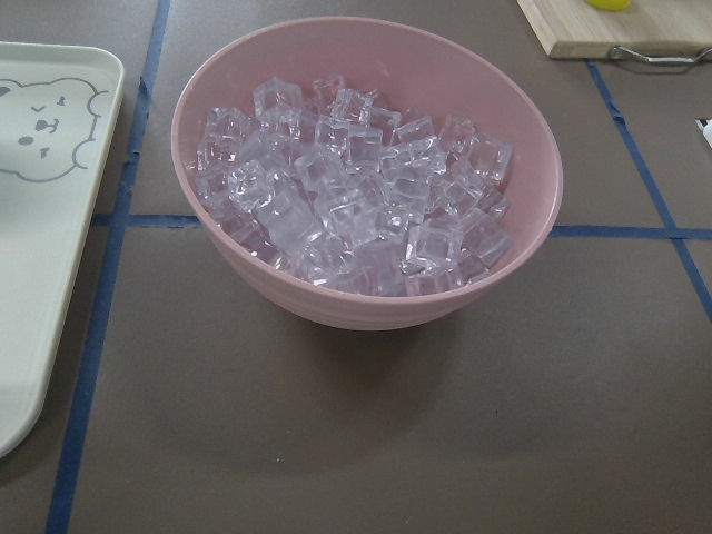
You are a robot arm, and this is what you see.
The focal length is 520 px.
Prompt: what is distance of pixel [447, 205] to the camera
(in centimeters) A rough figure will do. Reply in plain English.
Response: It's 30 centimeters away.

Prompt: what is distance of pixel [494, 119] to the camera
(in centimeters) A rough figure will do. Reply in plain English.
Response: It's 32 centimeters away.

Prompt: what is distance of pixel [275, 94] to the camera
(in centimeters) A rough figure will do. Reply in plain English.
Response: It's 31 centimeters away.

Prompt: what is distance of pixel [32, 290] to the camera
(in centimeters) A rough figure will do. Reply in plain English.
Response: It's 30 centimeters away.

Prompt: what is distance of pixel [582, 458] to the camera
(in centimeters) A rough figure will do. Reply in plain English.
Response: It's 29 centimeters away.

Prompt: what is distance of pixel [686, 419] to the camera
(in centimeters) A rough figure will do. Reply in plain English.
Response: It's 31 centimeters away.

